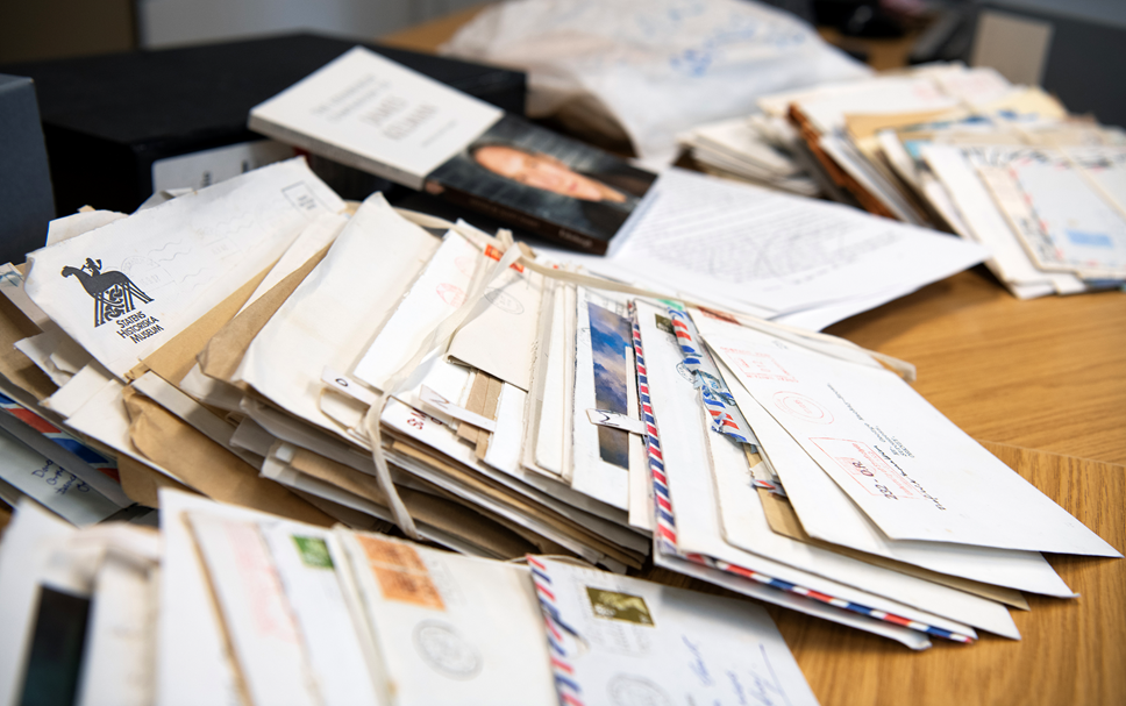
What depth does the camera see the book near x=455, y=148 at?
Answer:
The book near x=455, y=148 is at a depth of 59.4 cm.
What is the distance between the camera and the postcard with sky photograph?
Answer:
The distance between the lens and the postcard with sky photograph is 38.5 cm.
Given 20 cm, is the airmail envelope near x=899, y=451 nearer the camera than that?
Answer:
no
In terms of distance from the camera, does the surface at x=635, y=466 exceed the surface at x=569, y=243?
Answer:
no
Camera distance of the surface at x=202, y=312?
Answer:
The photo places the surface at x=202, y=312 at a depth of 39.3 cm.
